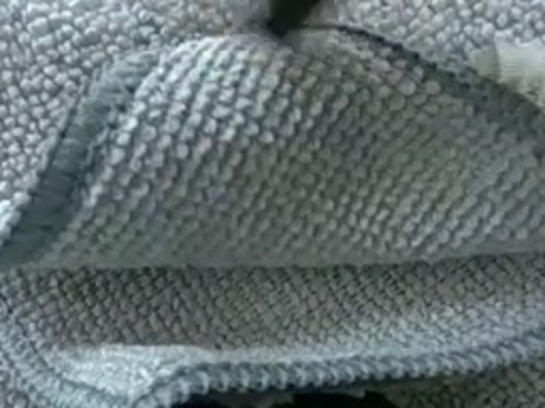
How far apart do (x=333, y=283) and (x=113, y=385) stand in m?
0.036

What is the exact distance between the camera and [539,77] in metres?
0.109

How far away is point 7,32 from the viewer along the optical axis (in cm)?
10.1

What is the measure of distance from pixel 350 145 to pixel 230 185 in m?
0.018

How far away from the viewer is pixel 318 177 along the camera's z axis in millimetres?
101

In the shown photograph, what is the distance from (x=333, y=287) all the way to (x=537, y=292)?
0.031 metres

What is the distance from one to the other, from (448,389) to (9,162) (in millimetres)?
72

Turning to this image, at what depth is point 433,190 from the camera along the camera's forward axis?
104 millimetres

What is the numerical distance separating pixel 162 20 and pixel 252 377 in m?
0.054

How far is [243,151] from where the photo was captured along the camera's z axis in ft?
0.320

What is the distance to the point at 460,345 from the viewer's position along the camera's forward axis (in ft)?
0.332

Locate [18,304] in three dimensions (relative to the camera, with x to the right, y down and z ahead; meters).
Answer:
(-0.038, 0.015, 0.099)

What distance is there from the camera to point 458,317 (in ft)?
0.342

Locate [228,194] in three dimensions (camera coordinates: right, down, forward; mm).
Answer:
(-6, -1, 98)

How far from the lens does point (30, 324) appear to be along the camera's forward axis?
0.099 metres

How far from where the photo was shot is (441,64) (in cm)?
10.5

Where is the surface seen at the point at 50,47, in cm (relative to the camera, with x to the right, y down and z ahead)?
(-3.3, -2.3, 10.1)

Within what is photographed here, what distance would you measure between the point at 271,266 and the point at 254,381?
0.021 metres
